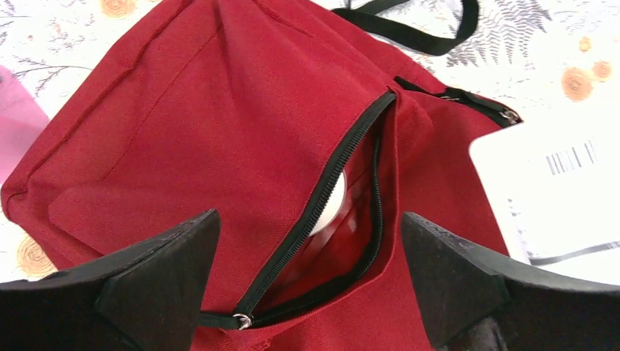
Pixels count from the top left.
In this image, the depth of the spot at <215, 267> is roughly 18.9 cm.
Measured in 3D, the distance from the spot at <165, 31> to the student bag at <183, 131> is 8.2 cm.
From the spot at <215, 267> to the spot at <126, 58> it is 18.3 cm.
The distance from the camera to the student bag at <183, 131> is 23.5 cm.
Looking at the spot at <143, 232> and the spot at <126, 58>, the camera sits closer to the spot at <143, 232>.
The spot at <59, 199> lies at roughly 23.0 cm from the camera.
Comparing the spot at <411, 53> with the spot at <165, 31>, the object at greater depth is the spot at <411, 53>.
